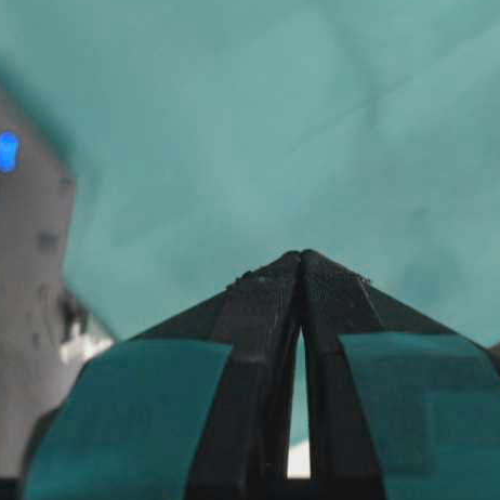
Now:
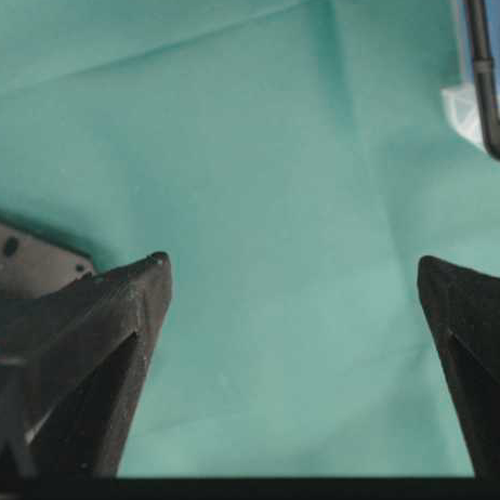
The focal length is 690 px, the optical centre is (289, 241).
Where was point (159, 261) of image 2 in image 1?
on the gripper
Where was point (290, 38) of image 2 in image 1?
out of view
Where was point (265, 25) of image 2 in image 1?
out of view
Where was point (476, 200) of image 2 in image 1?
out of view
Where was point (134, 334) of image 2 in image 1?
on the gripper
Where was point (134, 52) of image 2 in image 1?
out of view
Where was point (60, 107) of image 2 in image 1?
out of view
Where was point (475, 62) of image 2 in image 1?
out of view
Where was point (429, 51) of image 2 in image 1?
out of view
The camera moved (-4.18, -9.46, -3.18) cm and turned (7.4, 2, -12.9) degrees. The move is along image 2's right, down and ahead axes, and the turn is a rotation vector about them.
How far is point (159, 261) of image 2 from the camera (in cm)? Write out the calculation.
Same point in image 1: it moves with the camera, so can't triangulate
Depth by eye ~ 15.3 cm
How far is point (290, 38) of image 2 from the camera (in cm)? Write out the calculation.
Same point in image 1: out of view, so can't triangulate
Depth by eye ~ 39.3 cm
